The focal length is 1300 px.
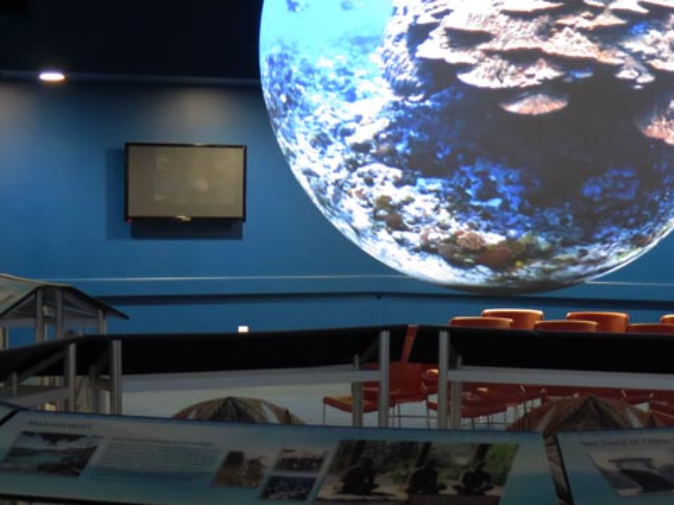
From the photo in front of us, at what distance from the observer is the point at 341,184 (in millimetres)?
3179

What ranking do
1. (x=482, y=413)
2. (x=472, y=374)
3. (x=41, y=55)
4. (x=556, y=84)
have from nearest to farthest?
(x=556, y=84)
(x=472, y=374)
(x=482, y=413)
(x=41, y=55)

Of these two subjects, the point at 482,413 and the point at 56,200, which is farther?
the point at 56,200

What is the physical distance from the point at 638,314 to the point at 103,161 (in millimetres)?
5327

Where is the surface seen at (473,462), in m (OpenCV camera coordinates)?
(0.33, 0.50, 3.10)

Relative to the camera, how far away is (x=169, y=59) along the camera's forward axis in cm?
1181

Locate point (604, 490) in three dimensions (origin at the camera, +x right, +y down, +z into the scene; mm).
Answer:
(602, 537, 2886)

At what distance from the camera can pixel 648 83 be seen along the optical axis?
2.91 m

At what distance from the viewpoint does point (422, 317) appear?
13143 millimetres

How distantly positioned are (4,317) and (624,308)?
7.36 metres

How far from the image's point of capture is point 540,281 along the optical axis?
10.3 feet

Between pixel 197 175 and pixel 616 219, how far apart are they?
9.84 meters

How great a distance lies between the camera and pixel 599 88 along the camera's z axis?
9.40 feet

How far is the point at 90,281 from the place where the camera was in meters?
12.5

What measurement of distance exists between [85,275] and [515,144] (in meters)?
10.0

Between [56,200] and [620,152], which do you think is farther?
[56,200]

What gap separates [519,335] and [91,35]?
21.7ft

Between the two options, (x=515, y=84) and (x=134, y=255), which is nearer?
(x=515, y=84)

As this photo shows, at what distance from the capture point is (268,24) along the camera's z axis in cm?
338

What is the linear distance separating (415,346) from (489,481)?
336 centimetres

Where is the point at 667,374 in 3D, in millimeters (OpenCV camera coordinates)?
(1505, 556, 5825)

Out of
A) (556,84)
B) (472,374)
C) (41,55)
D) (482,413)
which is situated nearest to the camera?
(556,84)

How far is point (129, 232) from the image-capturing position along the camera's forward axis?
12583 mm
